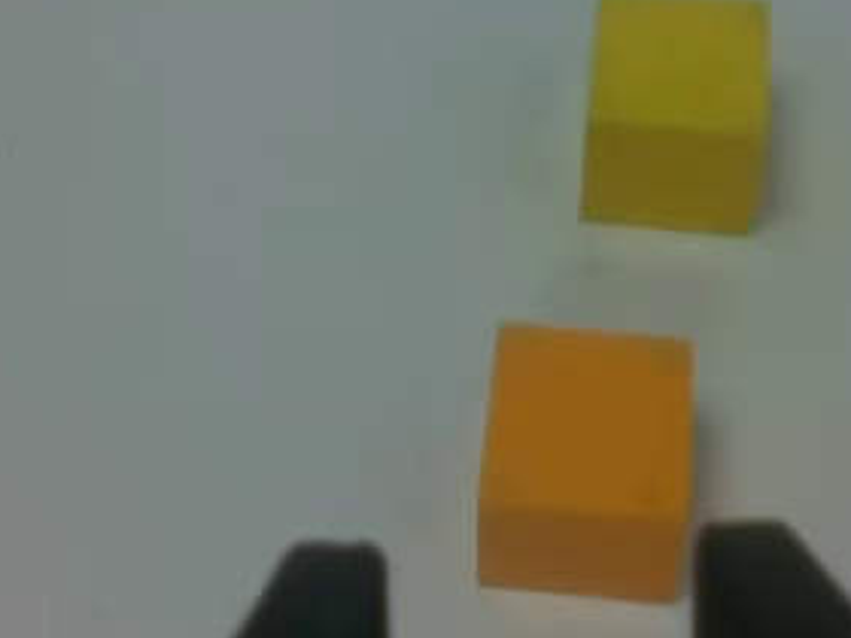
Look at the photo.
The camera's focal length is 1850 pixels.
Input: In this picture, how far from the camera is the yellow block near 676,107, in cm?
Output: 41.3
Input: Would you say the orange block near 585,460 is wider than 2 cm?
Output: Yes
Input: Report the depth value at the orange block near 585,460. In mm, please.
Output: 362
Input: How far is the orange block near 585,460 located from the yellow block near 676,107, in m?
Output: 0.090
